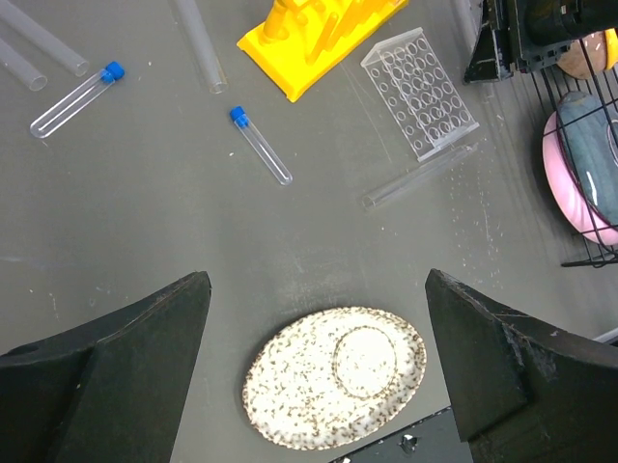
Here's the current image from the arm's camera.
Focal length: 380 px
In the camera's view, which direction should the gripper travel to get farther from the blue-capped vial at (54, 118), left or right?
Right.
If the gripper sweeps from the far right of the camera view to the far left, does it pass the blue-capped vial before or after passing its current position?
After.
